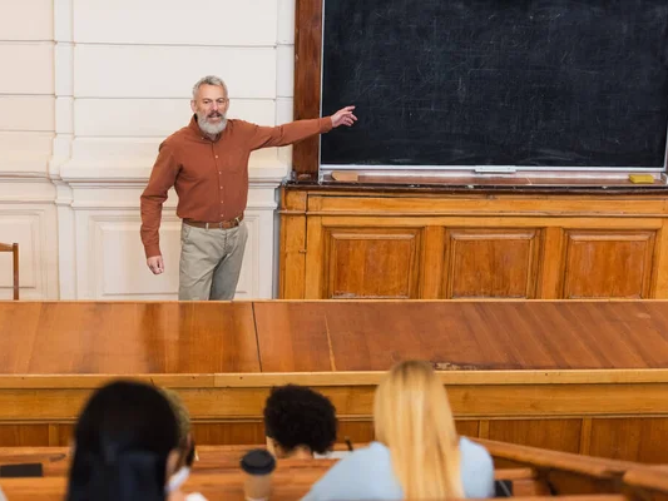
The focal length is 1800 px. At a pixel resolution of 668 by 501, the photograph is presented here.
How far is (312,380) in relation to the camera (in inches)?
234

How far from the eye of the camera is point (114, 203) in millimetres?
9150

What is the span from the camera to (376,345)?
6.44 meters

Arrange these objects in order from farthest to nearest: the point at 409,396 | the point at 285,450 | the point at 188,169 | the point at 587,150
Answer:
1. the point at 587,150
2. the point at 188,169
3. the point at 285,450
4. the point at 409,396

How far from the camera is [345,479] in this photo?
419cm

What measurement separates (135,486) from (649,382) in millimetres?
3484

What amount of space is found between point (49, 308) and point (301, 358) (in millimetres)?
1168

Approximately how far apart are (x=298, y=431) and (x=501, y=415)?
141 centimetres

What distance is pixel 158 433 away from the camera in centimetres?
306

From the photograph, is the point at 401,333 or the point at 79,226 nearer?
the point at 401,333

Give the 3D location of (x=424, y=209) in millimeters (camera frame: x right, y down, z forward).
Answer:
(473, -213, 9408)

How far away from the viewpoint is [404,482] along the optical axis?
4.14 m

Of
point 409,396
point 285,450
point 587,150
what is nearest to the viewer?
point 409,396

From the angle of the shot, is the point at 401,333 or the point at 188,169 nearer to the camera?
the point at 401,333

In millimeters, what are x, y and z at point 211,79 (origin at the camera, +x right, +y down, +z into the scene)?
(-548, -763, 8018)

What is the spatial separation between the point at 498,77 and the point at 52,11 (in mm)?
2336

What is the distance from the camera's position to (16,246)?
776 centimetres

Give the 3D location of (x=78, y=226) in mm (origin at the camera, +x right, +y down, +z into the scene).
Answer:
(-1308, -125, 9199)

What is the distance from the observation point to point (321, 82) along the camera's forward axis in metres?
9.23

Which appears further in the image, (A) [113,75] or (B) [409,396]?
(A) [113,75]

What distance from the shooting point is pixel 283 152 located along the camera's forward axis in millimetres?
9341

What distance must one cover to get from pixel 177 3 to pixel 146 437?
6.05m

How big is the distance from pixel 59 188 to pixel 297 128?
1363 mm
